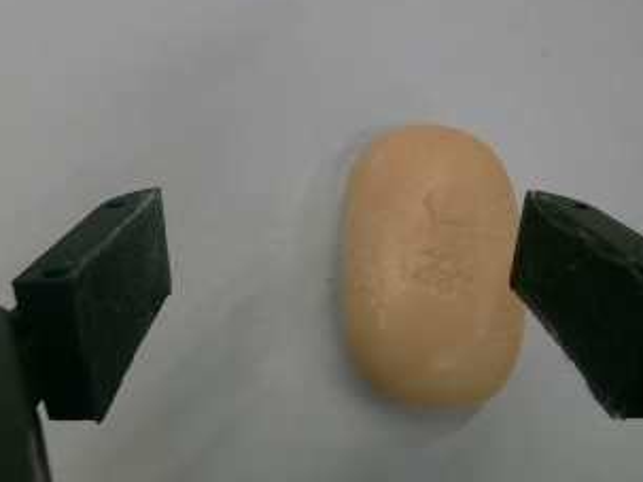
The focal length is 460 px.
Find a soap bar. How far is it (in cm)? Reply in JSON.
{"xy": [429, 262], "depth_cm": 13.7}
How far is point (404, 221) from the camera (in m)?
0.142
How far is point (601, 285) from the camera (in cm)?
7.7
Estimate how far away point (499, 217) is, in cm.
14.3
